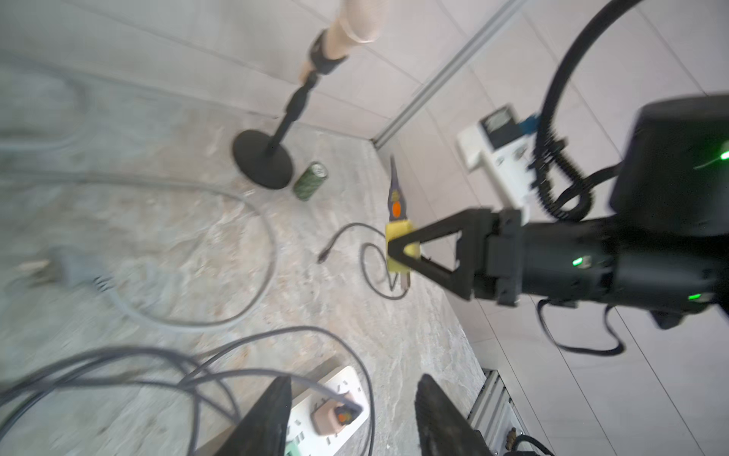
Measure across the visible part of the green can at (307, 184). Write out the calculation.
Physical span ≈ 7.5 cm
Edge pixels: (297, 196), (324, 165)
Span in pixels = √((324 - 297)² + (196 - 165)²) = 41 px
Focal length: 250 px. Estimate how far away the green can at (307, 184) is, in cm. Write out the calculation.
Depth = focal length × physical span / span in pixels = 250 × 7.5 / 41 = 45.7 cm
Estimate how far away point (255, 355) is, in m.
0.326
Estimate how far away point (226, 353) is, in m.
0.301
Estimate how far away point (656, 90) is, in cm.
46.3
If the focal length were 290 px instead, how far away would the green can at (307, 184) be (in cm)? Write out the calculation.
Depth = focal length × physical span / span in pixels = 290 × 7.5 / 41 = 53.0 cm
